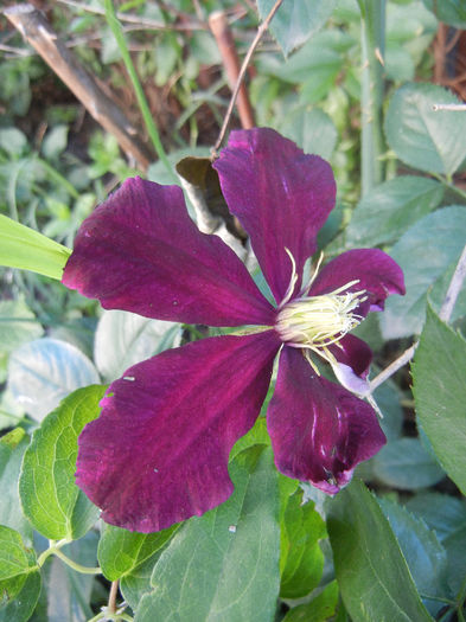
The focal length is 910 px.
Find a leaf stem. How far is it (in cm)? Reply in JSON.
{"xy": [65, 558], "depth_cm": 23.4}
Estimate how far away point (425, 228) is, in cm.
29.7
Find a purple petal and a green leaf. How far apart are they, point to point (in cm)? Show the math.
Purple petal: pixel (160, 263), depth ≈ 22.5 cm
Green leaf: pixel (59, 469), depth ≈ 23.2 cm
Offset in the image plane ≈ 5.9 cm
Depth offset = 23.2 - 22.5 = 0.7 cm
Total distance = sqrt(offset in the image plane^2 + depth offset^2) = sqrt(5.9^2 + 0.7^2) = 5.9 cm
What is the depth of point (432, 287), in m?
0.289
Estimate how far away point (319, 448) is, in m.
0.231
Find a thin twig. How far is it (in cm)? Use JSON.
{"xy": [231, 64], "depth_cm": 38.3}
